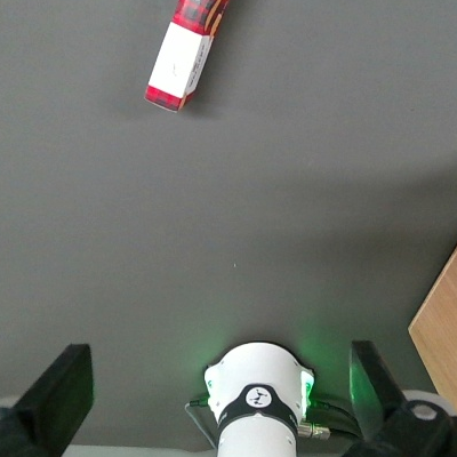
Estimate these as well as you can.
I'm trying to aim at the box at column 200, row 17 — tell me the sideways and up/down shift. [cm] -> left by 4; up by 20
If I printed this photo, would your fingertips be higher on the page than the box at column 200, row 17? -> no
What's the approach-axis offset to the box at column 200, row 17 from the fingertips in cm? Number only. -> 35
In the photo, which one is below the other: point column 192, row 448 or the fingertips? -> point column 192, row 448
